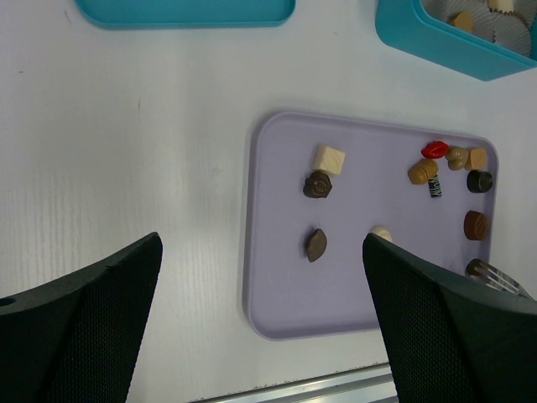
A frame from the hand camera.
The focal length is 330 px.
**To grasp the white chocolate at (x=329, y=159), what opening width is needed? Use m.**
0.027m, roughly.

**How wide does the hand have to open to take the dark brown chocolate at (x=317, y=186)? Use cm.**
It measures about 2.6cm.

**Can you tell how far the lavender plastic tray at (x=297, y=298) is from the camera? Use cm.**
Its depth is about 33.2cm.

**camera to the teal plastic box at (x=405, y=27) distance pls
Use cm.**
I'd say 31.4cm.

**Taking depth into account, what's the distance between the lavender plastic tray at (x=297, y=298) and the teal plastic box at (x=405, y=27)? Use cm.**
28.5cm or so.

